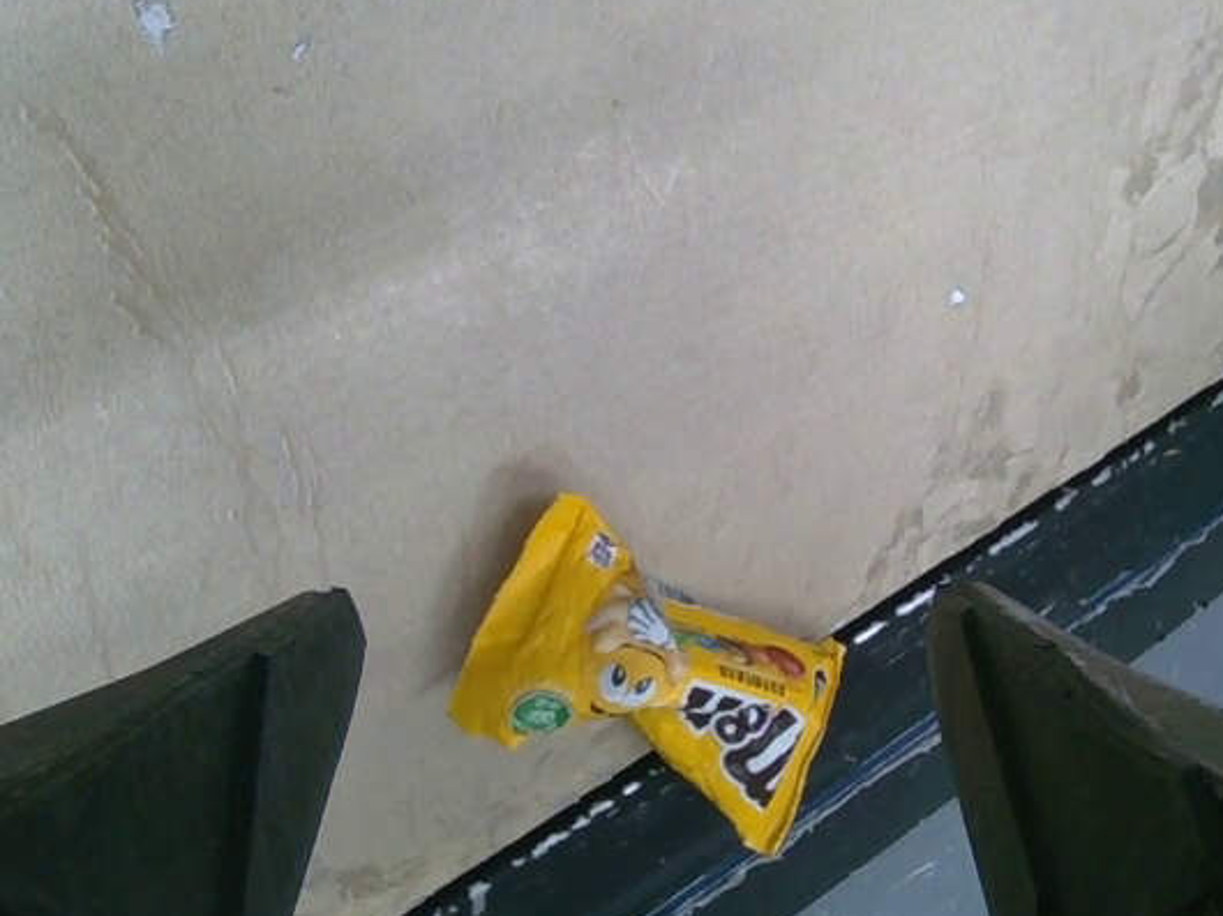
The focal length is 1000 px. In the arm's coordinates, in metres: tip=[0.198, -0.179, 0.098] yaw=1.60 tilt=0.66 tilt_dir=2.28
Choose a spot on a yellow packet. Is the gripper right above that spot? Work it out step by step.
Yellow packet: at (598, 644)
Spot straight below the gripper: (450, 405)
Gap right in the image: about 0.021 m
Gap up in the image: about -0.057 m
Image right, in the arm's axes = (cos(yaw), sin(yaw)) = (cos(1.60), sin(1.60)) = (-0.029, 1.000)
Image up, in the arm's axes = (-sin(yaw), cos(yaw)) = (-1.000, -0.029)
Move = gap right * image right + gap up * image up = 0.021 * (-0.029, 1.000) + (-0.057) * (-1.000, -0.029) = (0.056, 0.023) m
Target = tip + move = (0.198, -0.179) + (0.056, 0.023) = (0.254, -0.156) m
Length of the move = sqrt(0.056^2 + 0.023^2) = 0.061 m
Lined up (within 0.02 m)? 0.061 >= 0.02, so no
